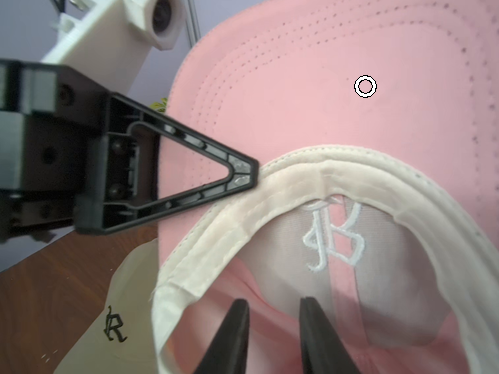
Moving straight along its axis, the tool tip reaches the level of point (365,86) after 47 mm.
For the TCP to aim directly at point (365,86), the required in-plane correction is 45 mm right and 79 mm up.
